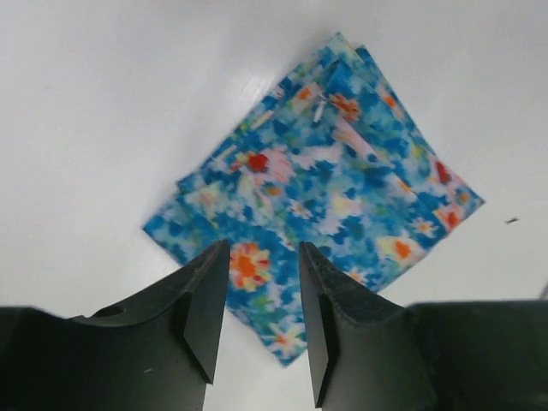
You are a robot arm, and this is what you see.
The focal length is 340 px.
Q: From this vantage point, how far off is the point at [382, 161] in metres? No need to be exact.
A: 0.25 metres
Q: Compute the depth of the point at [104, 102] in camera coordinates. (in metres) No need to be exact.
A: 0.27 metres
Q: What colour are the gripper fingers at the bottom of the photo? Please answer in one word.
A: Black
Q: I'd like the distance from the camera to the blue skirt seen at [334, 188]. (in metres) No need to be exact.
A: 0.27 metres
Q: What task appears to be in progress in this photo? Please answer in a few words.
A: Folding or handling cloth
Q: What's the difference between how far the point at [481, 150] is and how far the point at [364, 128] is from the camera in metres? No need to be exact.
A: 0.07 metres
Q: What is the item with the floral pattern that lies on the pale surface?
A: It is a piece of folded fabric.
